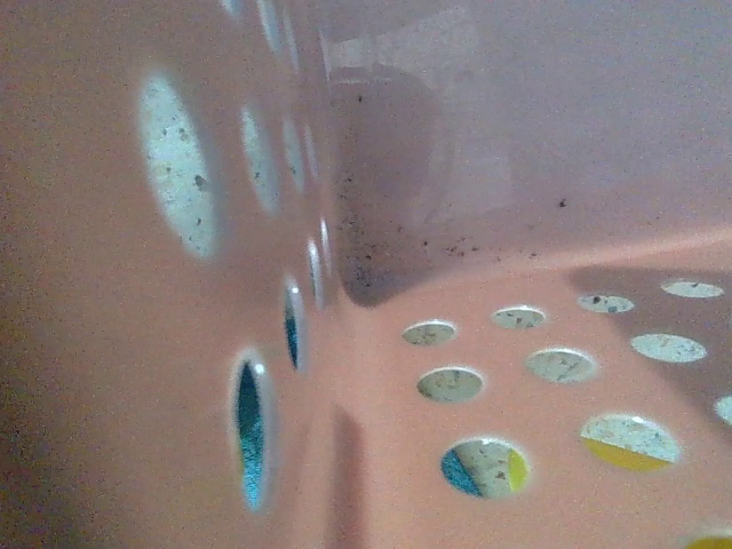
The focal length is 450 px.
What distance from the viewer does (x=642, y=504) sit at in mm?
60

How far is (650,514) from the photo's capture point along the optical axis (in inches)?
2.30

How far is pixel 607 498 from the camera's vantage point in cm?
6.2

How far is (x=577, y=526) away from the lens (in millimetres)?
62

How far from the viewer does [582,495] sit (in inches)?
2.54

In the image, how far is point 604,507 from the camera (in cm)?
6.1

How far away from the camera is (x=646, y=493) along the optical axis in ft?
0.21
